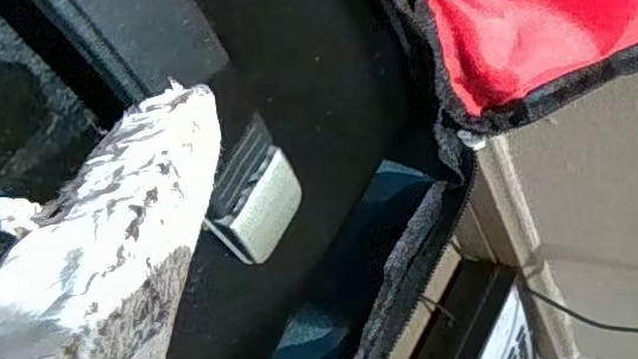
- i need the depth for the surface at column 334, row 302
In cm, please.
= 25.9
- Is it the surface at column 556, row 253 or the surface at column 393, row 193 that's closer to the camera?
= surface at column 393, row 193
- Determine whether the surface at column 608, row 121 or the surface at column 219, row 226 is closer to the camera.
= surface at column 219, row 226
- Tell me the distance from the viewpoint to the surface at column 541, row 153. In cm, please.
= 52.5
